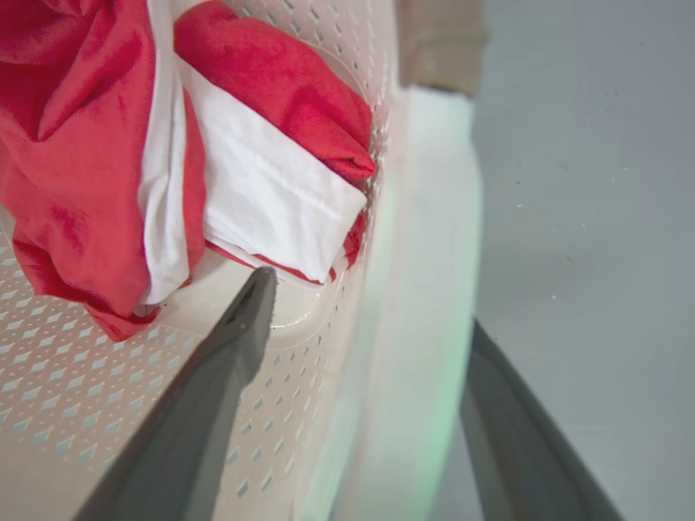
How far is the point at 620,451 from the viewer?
24.0 cm

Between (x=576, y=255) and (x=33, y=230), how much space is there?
0.315 meters

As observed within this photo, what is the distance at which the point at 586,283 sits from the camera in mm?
221

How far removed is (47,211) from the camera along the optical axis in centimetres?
18.7

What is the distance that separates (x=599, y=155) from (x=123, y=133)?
243 millimetres

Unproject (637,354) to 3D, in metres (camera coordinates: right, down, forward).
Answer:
(0.181, 0.058, 0.226)

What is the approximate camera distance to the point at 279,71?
174 mm

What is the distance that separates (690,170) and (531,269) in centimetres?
9.7

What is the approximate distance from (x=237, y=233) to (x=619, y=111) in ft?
0.701

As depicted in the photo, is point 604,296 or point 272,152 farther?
point 604,296

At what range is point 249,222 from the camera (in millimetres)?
184

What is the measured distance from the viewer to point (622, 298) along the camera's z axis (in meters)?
0.219

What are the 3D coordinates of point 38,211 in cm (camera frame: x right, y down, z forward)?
(-16.8, -2.7, 18.8)

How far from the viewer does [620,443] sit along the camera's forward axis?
23.9 cm

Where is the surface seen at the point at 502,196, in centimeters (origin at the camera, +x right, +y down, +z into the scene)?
(9.1, -3.8, 21.4)

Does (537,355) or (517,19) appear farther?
(537,355)

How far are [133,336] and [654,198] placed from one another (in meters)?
0.325

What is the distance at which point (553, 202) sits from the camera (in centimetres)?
21.1

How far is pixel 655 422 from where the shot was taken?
233 mm

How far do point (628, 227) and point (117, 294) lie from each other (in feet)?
0.969
